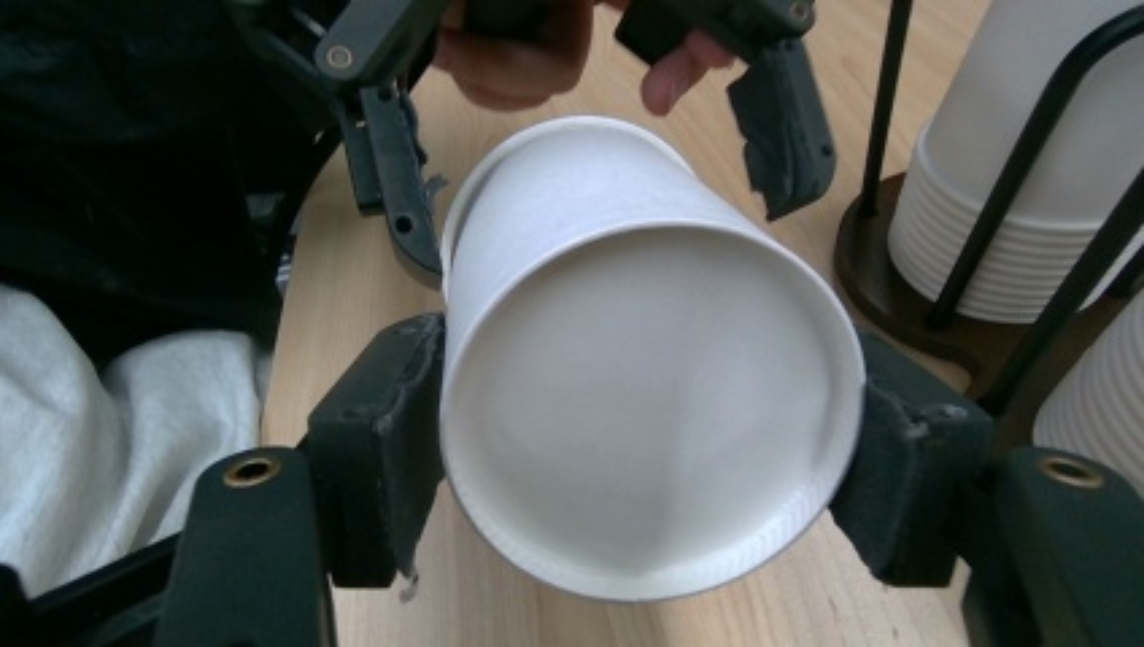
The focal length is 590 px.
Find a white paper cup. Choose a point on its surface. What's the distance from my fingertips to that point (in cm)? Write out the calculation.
Where the fingertips would meet: pixel (616, 367), depth ≈ 11.2 cm
White paper cup: pixel (654, 392), depth ≈ 7.6 cm
Forward = object depth - fingertip depth = 7.6 - 11.2 = -3.6 cm
Right of the fingertips ≈ 0.2 cm
Down from the fingertips ≈ 0.0 cm
Straight-line distance = √(forward² + right² + down²) = √((-3.6)² + 0.2² + 0.0²) = 3.6 cm
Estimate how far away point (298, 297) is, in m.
0.309
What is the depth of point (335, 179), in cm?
37.1
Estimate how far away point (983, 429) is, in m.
0.066
